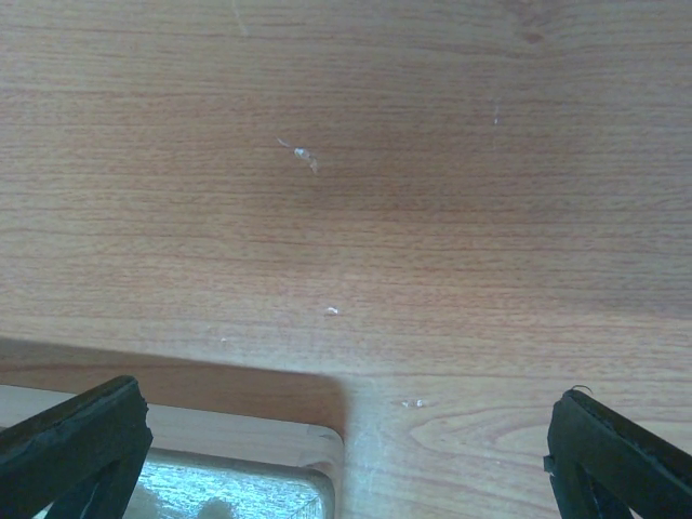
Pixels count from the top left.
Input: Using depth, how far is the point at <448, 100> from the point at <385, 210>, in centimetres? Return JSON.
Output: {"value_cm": 3.4}
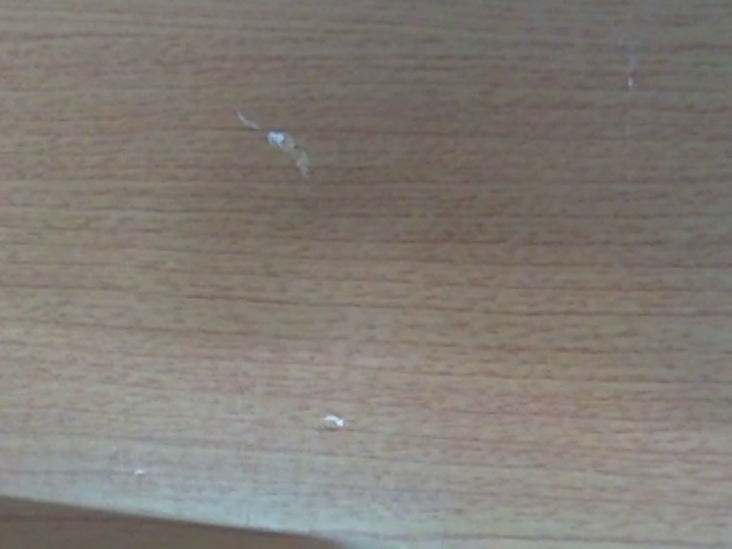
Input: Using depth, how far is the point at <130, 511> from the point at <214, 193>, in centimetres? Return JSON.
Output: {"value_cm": 5.9}
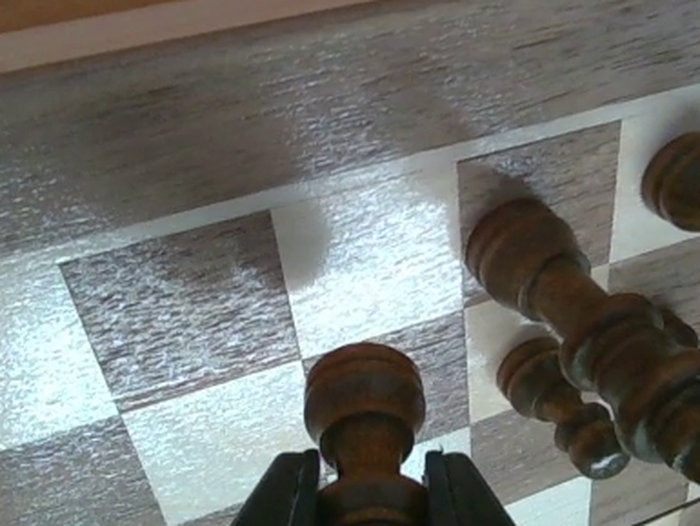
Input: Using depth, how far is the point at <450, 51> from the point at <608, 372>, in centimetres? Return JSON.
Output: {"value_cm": 5.0}
